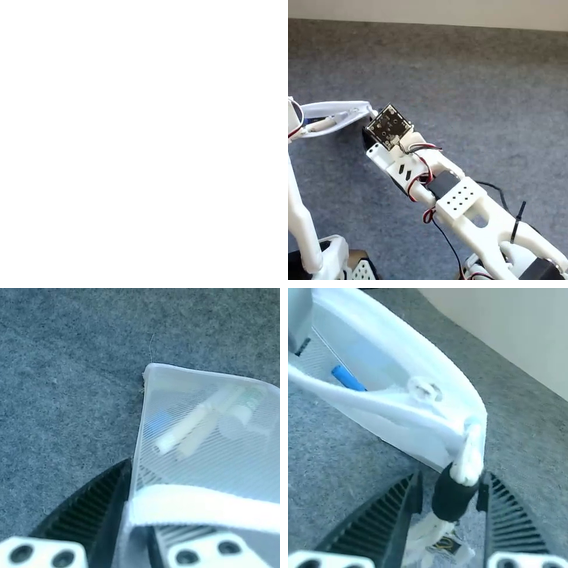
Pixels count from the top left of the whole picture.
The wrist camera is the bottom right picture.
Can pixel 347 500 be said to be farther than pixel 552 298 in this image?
No

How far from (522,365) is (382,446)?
286 millimetres

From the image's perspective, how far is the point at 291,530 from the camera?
0.745 feet

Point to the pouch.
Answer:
(393, 399)

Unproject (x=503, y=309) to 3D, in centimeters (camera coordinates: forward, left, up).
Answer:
(42.9, -12.3, 19.6)

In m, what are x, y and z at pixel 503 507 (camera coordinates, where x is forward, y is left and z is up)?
(0.098, -0.028, -0.030)

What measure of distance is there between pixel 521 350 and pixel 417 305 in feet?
0.805

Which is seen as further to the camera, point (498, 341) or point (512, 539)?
point (498, 341)

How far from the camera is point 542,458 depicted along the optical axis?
321 millimetres

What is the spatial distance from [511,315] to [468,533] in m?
0.347

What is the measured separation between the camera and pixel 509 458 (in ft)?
1.028

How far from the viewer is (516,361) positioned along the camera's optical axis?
0.449m

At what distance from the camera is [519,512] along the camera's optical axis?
95 mm

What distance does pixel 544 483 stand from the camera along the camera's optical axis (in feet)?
0.972

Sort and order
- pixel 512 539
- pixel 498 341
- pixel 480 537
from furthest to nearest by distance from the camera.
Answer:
pixel 498 341 > pixel 480 537 > pixel 512 539

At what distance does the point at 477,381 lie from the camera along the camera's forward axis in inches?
16.11

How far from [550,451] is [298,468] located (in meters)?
0.292

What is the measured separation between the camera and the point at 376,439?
306mm
